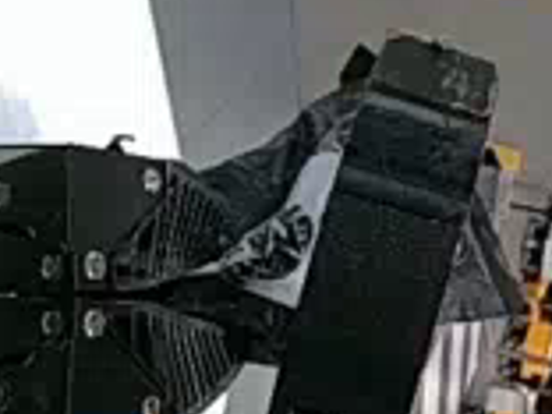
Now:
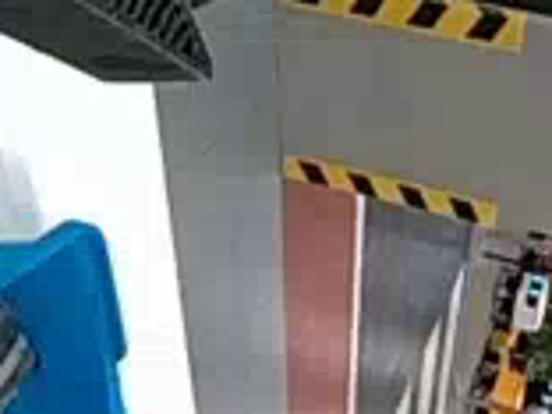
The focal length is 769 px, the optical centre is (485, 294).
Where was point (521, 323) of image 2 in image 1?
[551, 274]
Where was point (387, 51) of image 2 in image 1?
out of view
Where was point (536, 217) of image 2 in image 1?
out of view
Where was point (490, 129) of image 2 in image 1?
[509, 72]
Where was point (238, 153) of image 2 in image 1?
[257, 109]
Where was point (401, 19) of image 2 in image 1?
out of view
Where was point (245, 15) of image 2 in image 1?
out of view
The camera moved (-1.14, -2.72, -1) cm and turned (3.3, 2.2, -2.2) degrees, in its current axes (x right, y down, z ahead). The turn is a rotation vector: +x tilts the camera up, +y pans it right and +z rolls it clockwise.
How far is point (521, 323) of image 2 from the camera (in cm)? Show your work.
Match in image 1: (551, 274)
Lens distortion: small
Without the rotation = (551, 274) rotated by (-3.3, -2.2, 2.2) degrees = (521, 320)
Parallax in y = 320 - 323 = -3 px, too small to triangulate
Depth ~ 757.9 cm
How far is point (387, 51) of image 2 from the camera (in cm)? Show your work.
Match in image 1: out of view, so can't triangulate
Depth ~ 243.6 cm
